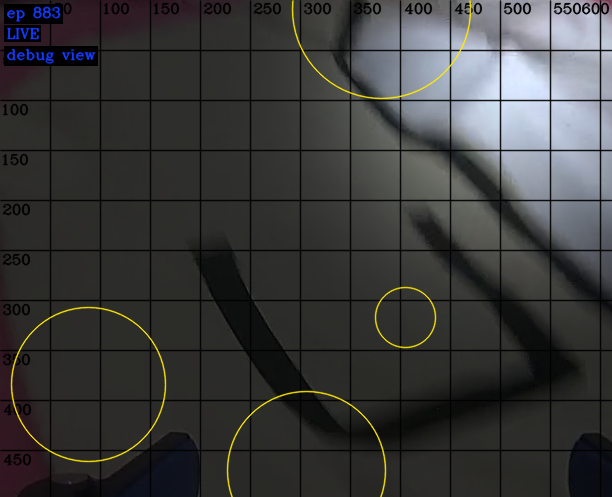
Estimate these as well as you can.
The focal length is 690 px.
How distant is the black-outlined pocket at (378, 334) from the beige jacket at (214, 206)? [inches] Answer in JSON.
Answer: {"result_in": 4.0}
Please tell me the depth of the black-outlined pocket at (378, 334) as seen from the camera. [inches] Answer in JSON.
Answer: {"result_in": 9.5}
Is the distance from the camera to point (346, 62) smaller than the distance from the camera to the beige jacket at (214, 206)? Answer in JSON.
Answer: {"result": false}
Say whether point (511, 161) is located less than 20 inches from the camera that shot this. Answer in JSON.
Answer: {"result": true}
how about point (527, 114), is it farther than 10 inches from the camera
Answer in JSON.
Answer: {"result": true}
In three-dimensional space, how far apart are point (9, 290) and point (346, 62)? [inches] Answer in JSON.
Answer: {"result_in": 11.9}
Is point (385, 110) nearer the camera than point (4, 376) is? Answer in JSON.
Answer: {"result": false}
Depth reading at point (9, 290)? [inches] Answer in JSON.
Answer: {"result_in": 9.2}
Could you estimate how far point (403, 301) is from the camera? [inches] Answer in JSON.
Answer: {"result_in": 10.2}
